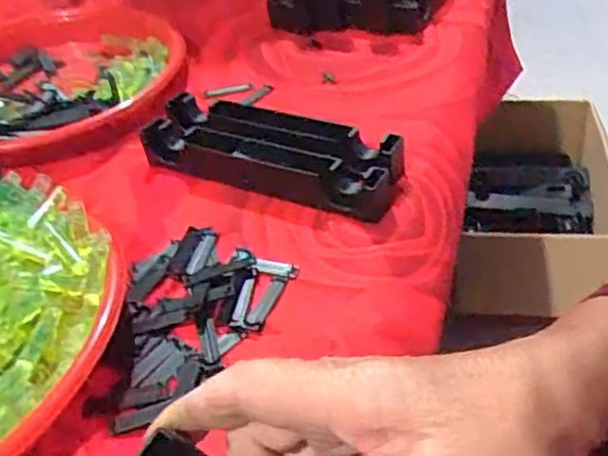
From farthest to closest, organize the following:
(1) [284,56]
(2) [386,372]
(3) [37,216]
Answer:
1. (1) [284,56]
2. (3) [37,216]
3. (2) [386,372]

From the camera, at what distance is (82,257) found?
0.409m

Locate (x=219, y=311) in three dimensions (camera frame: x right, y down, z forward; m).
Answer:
(-0.049, 0.049, 0.412)

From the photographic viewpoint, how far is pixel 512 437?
216 mm

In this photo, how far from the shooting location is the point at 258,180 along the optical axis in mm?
492

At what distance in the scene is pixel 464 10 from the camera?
2.382 feet

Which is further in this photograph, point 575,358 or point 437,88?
point 437,88

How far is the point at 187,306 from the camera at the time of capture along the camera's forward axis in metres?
0.417

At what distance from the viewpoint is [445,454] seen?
214 mm

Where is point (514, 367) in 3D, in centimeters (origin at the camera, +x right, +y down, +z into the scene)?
(7.1, 4.7, 23.2)

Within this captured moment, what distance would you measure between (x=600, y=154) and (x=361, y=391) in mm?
1178

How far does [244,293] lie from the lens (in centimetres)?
42.0

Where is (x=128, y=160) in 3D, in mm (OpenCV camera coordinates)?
(-133, -51, 540)

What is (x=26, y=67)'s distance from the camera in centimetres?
66.6

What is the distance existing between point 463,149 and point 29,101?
1.170ft

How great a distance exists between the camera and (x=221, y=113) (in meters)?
0.533

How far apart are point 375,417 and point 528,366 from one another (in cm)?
5.5

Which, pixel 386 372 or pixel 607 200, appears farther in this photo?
pixel 607 200

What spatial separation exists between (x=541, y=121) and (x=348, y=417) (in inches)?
43.56

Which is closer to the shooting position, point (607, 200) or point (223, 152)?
point (223, 152)

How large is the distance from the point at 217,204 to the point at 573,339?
0.970ft

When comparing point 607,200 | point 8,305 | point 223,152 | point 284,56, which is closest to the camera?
point 8,305

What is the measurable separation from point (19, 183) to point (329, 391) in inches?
12.45
